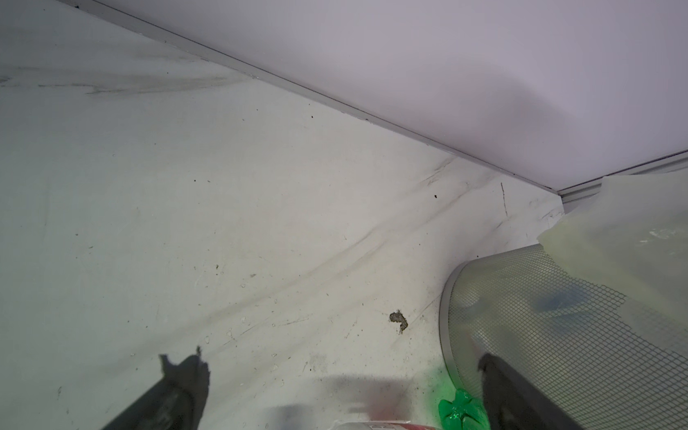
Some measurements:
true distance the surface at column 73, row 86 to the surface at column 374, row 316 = 37cm.
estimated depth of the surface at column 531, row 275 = 32cm.
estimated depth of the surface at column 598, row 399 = 25cm.
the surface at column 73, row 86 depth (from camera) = 25cm.
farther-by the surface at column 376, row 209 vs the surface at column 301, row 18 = 8cm.
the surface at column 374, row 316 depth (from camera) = 34cm.
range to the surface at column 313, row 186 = 35cm.
